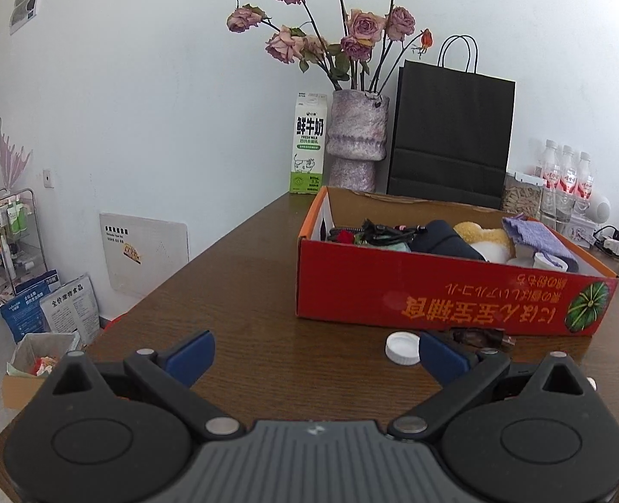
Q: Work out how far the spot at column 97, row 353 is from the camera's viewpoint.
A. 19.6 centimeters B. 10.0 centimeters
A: A.
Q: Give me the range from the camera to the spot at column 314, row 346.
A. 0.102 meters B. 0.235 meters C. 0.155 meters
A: B.
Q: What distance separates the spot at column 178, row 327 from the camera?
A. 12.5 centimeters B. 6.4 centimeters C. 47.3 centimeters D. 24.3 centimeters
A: D.
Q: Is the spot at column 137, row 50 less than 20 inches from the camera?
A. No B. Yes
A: A.
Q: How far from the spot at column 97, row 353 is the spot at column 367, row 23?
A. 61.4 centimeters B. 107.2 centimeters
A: A.
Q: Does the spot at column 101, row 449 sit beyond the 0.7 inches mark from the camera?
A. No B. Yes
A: B.
